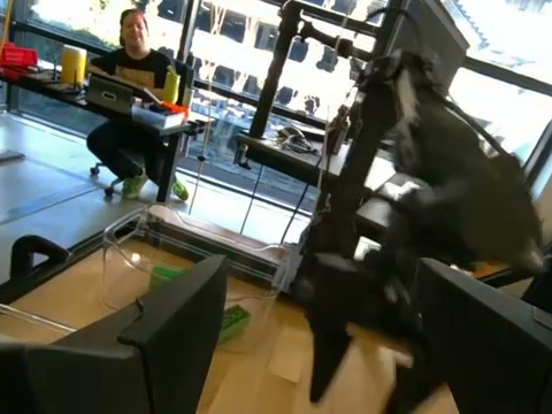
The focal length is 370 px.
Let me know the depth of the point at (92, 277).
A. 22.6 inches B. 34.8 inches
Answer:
A
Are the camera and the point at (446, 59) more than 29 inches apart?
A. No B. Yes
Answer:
B
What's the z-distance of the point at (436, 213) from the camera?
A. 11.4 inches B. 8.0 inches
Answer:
A
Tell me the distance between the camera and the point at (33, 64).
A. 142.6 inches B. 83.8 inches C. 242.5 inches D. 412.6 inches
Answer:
B
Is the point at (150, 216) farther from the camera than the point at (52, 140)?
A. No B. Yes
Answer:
A
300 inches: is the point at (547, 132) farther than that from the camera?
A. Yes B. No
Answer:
B
